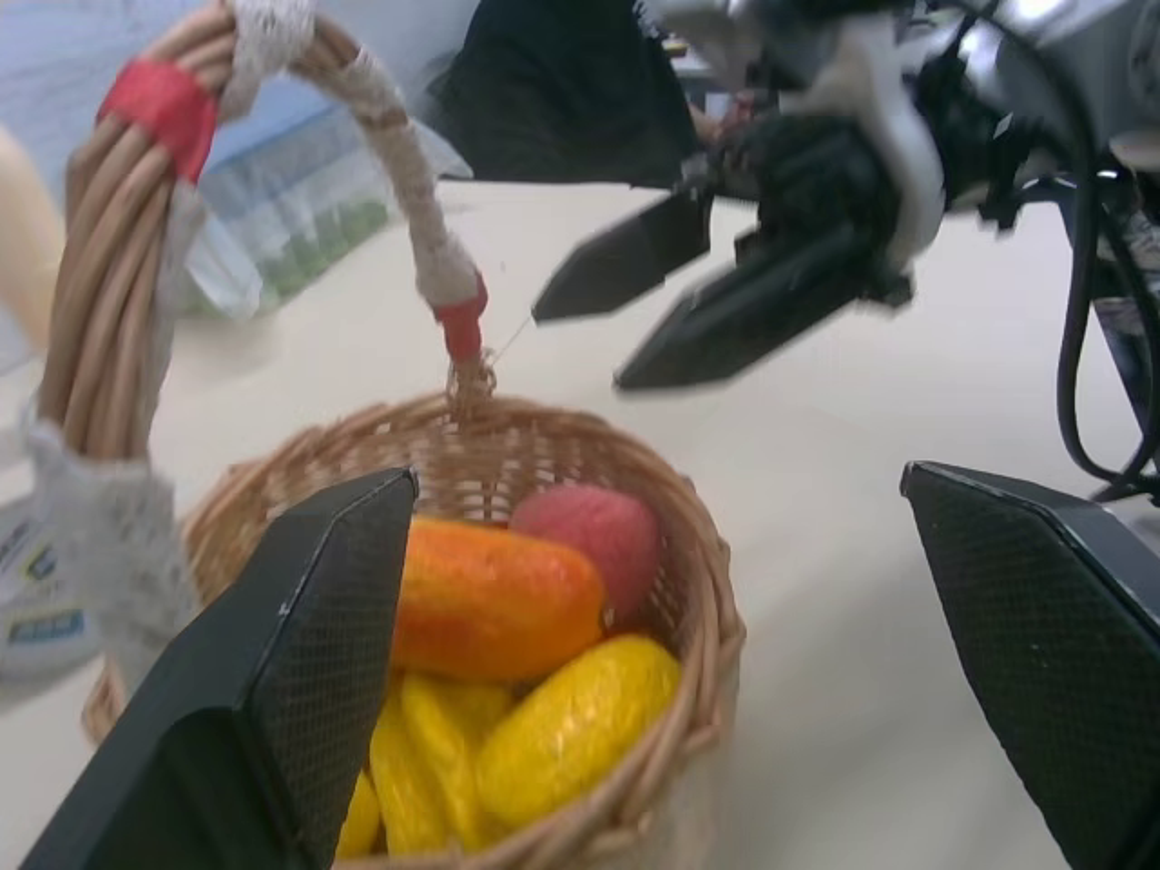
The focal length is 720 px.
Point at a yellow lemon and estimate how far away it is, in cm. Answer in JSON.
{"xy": [566, 738], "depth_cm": 19.9}
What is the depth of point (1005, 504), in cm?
7.9
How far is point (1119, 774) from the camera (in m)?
0.06
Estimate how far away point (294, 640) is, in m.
0.06
